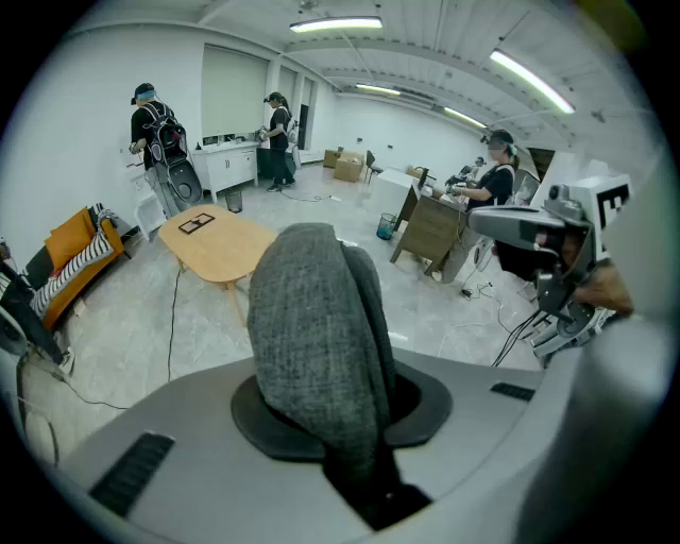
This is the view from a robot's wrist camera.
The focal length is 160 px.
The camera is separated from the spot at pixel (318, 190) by 2.71 meters.
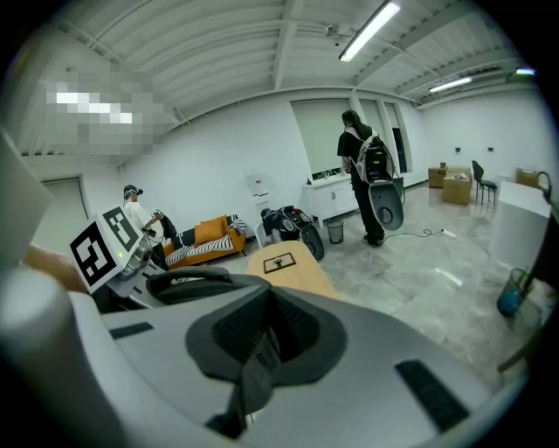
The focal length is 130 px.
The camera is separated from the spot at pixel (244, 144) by 2.09 meters.
